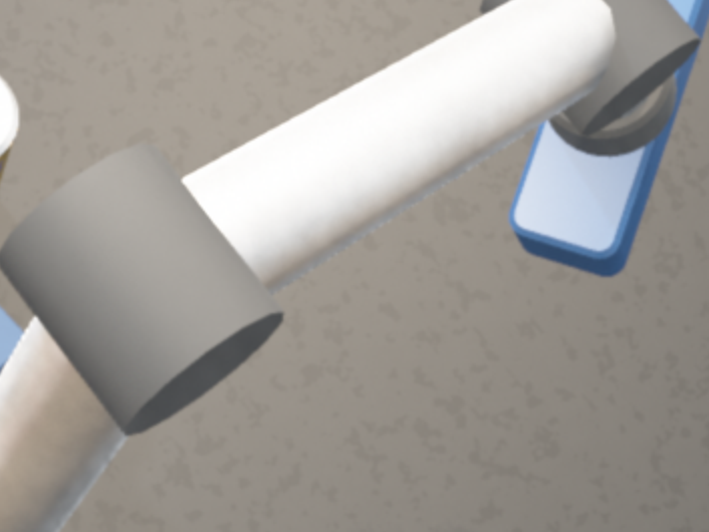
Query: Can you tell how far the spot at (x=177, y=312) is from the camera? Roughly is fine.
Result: approximately 31 in
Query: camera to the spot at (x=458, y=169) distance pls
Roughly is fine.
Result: approximately 38 in
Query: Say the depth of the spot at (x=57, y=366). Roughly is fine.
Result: approximately 33 in
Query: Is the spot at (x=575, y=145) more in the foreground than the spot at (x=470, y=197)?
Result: yes
